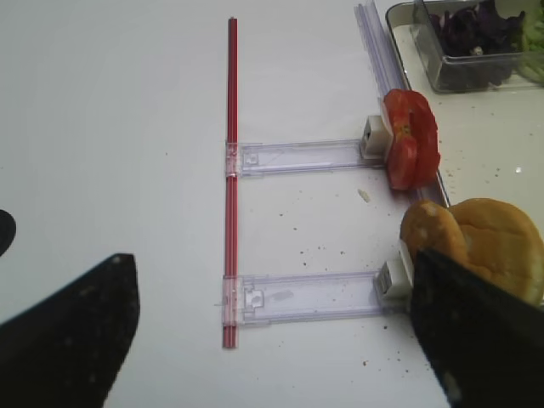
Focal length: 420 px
The bun halves at (476, 242) has a depth from the camera of 0.28 metres.
Relative to the camera, the surface at (300, 118) sits at a depth of 0.44 metres.
The camera is separated from the surface at (371, 314) by 0.32 metres.
Going straight from the bun halves at (476, 242) to the surface at (371, 314) covers 0.10 metres.
Taking depth into account, the surface at (304, 138) and the surface at (62, 57) are 0.32 metres apart.
The distance from the camera to the surface at (304, 138) is 0.42 metres.
The surface at (62, 57) sits 0.50 metres from the camera.
